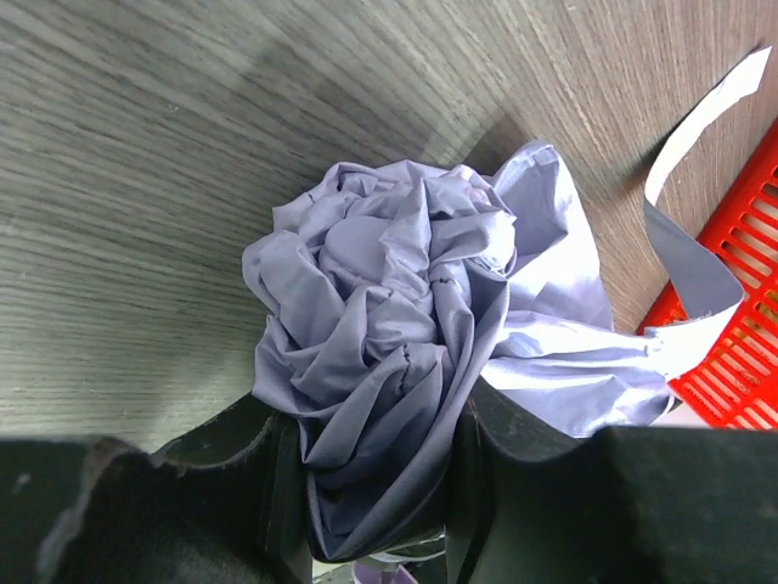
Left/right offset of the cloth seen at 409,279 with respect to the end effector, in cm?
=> Right by 0.7 centimetres.
